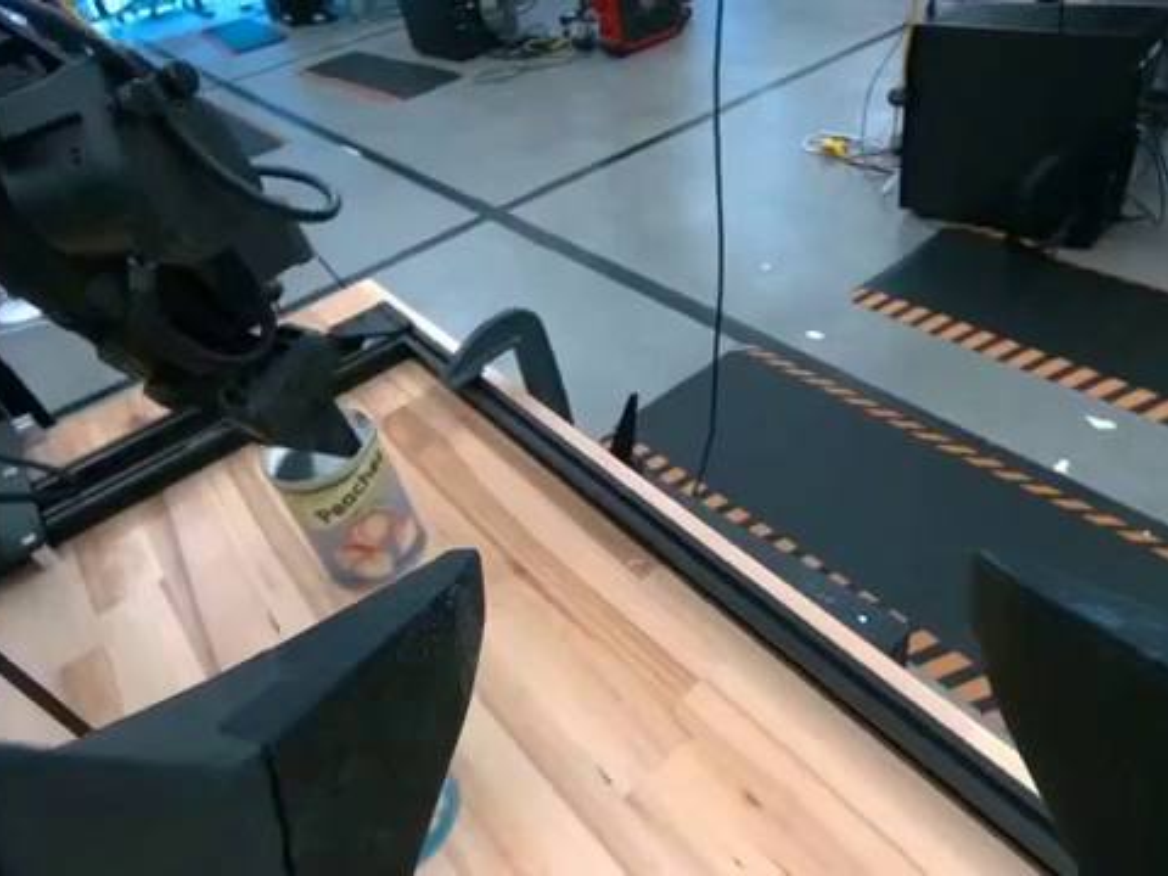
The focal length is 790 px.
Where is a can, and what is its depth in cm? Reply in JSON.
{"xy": [346, 497], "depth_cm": 48.0}
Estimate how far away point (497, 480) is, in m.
0.58
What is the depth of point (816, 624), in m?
0.43
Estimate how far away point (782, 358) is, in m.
2.05
